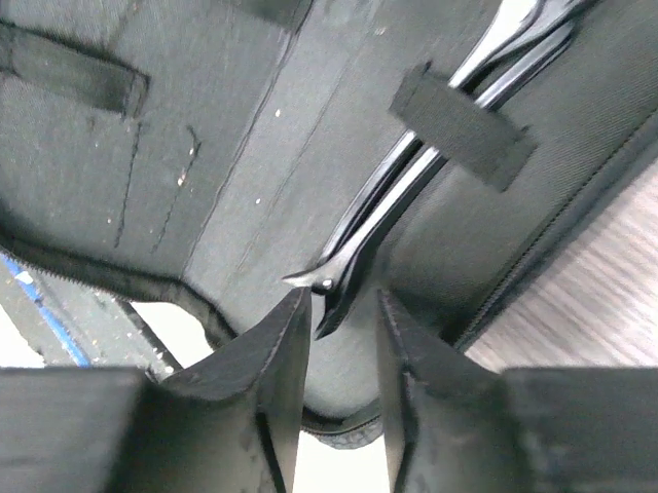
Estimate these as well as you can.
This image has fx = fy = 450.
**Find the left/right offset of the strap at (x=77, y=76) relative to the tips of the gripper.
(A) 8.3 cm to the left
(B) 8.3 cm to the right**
A

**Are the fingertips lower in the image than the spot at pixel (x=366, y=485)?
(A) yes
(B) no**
B

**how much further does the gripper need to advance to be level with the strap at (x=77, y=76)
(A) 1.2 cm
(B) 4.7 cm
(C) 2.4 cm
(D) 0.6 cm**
B

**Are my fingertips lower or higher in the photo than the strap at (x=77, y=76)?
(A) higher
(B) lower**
B

